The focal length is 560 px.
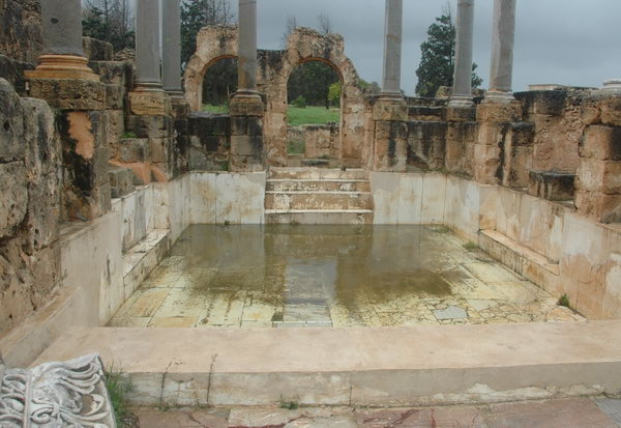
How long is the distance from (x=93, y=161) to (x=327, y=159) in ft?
36.2

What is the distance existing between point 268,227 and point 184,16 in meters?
24.8

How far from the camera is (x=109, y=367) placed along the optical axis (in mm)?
2949

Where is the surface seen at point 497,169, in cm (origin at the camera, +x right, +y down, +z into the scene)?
(282, -67, 851)

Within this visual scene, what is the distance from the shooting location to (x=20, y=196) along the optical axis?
10.2ft

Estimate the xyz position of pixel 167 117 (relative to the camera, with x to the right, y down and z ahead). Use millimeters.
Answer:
(-2168, -1456, 8516)

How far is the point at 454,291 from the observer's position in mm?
6281

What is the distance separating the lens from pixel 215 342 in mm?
3285

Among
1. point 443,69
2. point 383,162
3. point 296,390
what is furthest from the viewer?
point 443,69

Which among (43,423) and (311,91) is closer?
(43,423)

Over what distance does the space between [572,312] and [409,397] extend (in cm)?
330

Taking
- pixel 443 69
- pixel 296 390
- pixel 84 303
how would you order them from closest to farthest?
pixel 296 390 → pixel 84 303 → pixel 443 69

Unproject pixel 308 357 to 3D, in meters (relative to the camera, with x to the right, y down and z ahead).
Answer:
(-0.01, 0.79, 3.10)

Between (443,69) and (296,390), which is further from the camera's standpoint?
(443,69)

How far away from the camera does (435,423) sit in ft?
9.21

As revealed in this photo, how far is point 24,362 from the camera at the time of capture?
9.77 feet

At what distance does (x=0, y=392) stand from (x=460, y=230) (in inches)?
317

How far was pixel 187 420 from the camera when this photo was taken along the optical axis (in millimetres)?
2799

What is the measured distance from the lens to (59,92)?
4.69m

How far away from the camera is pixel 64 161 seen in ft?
15.9

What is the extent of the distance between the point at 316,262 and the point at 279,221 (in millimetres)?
2475

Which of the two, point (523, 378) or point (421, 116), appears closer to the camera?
point (523, 378)

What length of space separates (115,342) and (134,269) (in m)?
2.88
